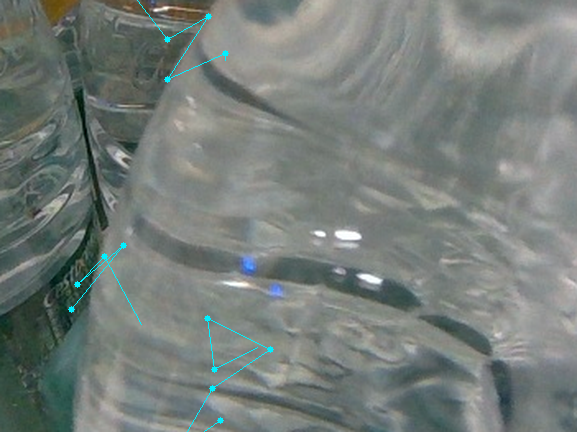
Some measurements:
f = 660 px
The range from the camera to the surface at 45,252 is 13.0cm.
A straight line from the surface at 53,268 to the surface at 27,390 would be 3.1cm long.
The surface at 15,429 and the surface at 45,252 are 4.8cm apart.
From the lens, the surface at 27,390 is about 14.5cm away.
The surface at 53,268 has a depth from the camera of 13.4cm.
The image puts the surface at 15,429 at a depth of 15.0cm.
